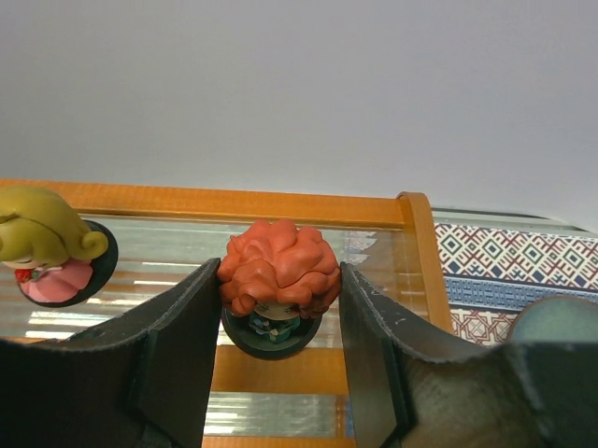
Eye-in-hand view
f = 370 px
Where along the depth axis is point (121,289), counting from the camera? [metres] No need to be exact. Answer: 0.19 metres.
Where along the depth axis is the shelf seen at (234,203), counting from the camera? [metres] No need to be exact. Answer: 0.20 metres.
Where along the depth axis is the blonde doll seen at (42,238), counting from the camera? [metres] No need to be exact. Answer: 0.14 metres.
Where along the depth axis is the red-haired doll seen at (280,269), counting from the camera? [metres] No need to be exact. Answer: 0.12 metres.
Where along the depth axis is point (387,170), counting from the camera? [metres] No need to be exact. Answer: 0.49 metres.
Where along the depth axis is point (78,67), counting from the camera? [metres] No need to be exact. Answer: 0.35 metres.
